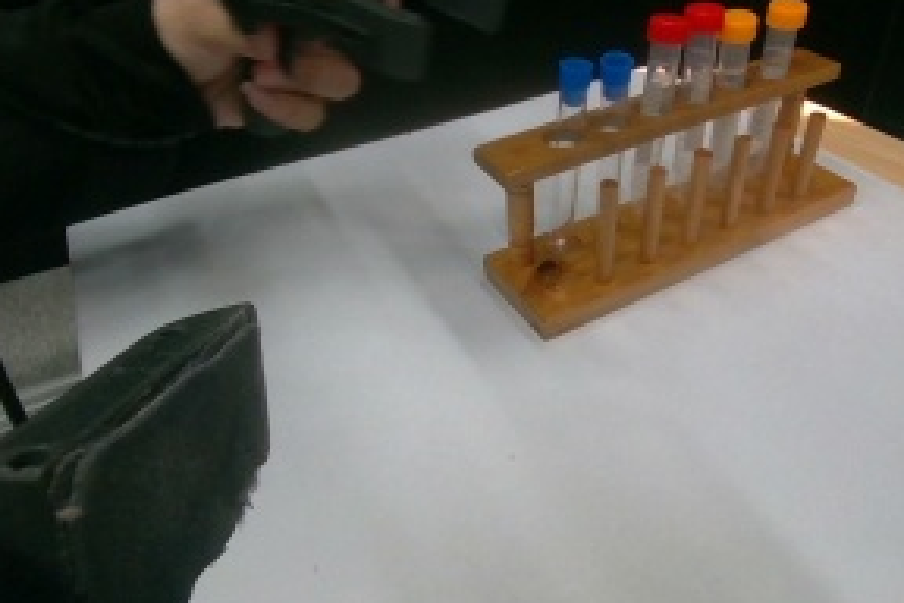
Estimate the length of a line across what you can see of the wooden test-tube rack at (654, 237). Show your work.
Physical size ≈ 19.4 cm
Edges: (509, 242), (818, 146)
Size in pixels = √((818 − 509)² + (242 − 146)²) = 324 px
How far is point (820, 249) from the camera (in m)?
0.409
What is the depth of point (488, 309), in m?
0.379
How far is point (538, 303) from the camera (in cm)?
36.1
